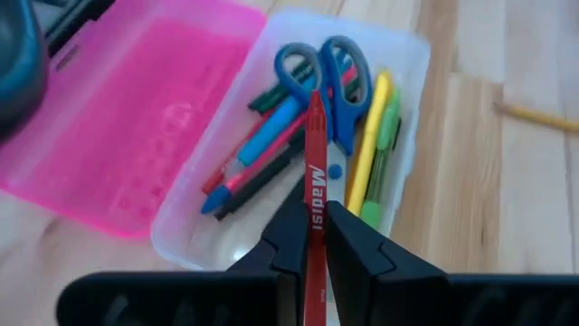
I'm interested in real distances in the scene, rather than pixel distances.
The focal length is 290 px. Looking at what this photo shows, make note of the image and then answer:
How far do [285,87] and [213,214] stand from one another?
0.106m

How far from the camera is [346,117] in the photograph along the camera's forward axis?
0.214 m

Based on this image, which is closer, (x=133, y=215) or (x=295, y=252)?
(x=295, y=252)

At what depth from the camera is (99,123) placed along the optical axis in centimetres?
24.4

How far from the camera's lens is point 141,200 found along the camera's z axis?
21.4 cm

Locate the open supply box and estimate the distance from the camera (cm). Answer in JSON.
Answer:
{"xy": [270, 144], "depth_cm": 21.5}

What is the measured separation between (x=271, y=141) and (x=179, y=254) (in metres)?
0.099

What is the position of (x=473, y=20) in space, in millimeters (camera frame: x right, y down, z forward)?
(179, -144, 286)

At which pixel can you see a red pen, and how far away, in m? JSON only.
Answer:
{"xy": [315, 189], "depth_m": 0.103}

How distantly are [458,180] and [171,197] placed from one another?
0.200 meters

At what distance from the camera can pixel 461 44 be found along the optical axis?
0.272m

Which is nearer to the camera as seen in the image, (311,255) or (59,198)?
(311,255)

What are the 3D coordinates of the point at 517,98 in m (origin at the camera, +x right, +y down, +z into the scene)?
(0.189, -0.057, 0.242)

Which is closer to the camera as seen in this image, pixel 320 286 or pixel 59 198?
pixel 320 286

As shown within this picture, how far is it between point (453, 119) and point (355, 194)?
0.375ft

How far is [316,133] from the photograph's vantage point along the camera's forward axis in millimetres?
104

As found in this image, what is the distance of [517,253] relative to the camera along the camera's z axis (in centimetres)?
18.9

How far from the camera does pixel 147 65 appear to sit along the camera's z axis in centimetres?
27.1

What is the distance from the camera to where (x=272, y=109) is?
0.234 m
